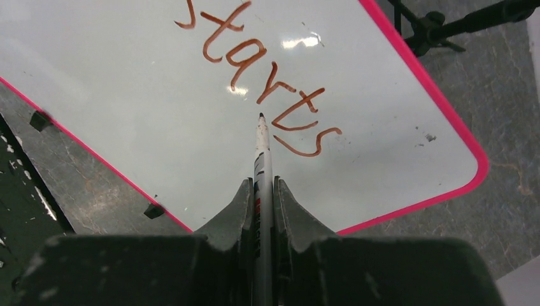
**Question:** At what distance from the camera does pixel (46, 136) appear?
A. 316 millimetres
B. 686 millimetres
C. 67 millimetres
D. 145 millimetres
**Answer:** A

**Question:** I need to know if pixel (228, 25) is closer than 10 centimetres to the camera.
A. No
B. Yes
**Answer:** A

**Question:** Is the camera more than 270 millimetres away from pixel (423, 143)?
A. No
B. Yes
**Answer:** A

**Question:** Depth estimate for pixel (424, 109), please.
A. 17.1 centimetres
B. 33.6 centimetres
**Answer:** A

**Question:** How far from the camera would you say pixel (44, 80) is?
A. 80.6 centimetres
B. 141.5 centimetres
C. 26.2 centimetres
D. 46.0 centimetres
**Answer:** C

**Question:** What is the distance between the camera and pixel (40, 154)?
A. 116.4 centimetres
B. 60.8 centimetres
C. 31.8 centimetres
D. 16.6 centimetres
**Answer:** C

